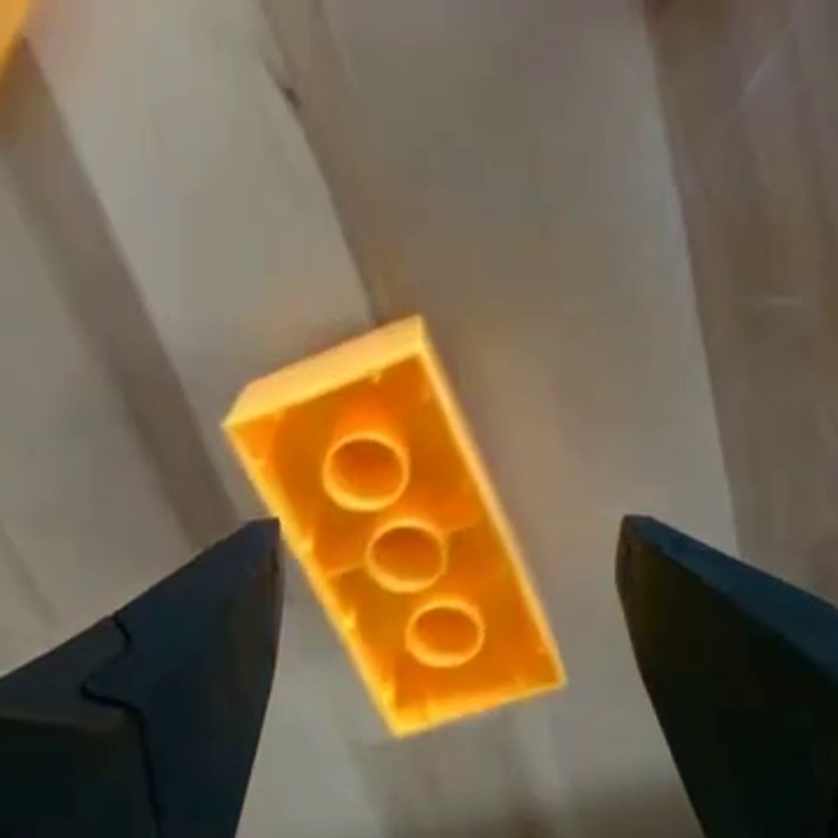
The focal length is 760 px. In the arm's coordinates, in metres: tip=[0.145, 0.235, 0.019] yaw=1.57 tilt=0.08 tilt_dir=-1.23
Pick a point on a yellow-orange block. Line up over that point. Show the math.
Yellow-orange block: pixel (396, 524)
Spot straight below the gripper: (458, 515)
Error right in the picture ≈ -0.009 m
Error up in the picture ≈ 0.001 m
Picture right, in the arm's axes = (cos(yaw), sin(yaw)) = (cos(1.57), sin(1.57)) = (0.001, 1.000)
Picture up, in the arm's axes = (-sin(yaw), cos(yaw)) = (-1.000, 0.001)
Move = error right × picture right + error up × picture up = -0.009 × (0.001, 1.000) + 0.001 × (-1.000, 0.001) = (-0.001, -0.009) m
Target = tip + move = (0.145, 0.235) + (-0.001, -0.009) = (0.144, 0.226) m
Distance to move = √((-0.001)² + (-0.009)²) = 0.009 m
Lined up already (within 0.02 m)? 0.009 < 0.02, so yes
